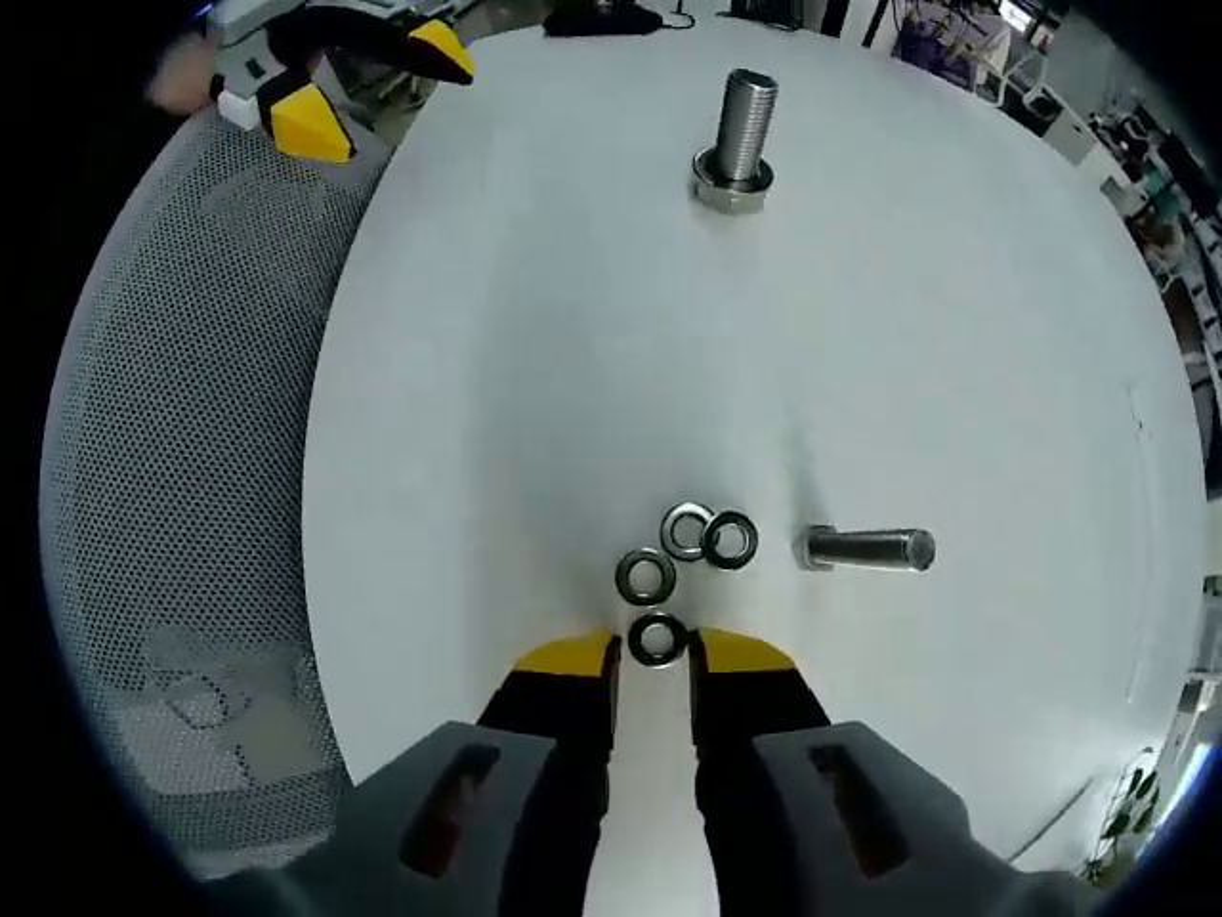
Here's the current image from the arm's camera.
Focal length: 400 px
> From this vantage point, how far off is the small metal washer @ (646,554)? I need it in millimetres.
Depth: 127 millimetres.
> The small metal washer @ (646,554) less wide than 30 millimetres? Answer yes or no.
yes
